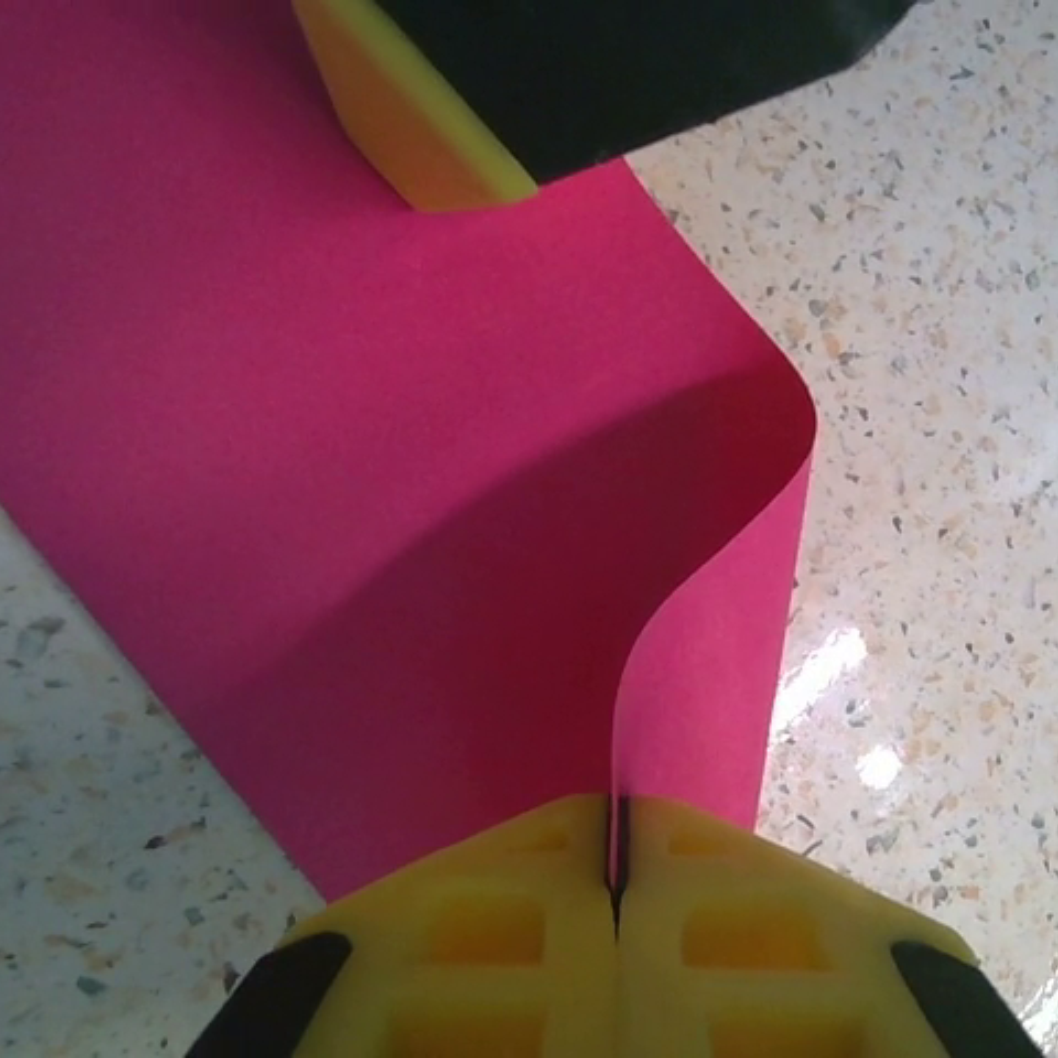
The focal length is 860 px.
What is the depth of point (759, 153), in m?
0.137
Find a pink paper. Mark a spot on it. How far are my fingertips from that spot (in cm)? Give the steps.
Where the fingertips would meet: at (620, 843), depth ≈ 9.3 cm
Pink paper: at (424, 501), depth ≈ 11.7 cm
Ahead = object depth - fingertip depth = 11.7 - 9.3 = 2.4 cm
Right of the fingertips ≈ -2.6 cm
Down from the fingertips ≈ -3.8 cm
Total distance = √(ahead² + right² + down²) = √(2.4² + (-2.6)² + (-3.8)²) = 5.2 cm
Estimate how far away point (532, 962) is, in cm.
6.9
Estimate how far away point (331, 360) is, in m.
0.114
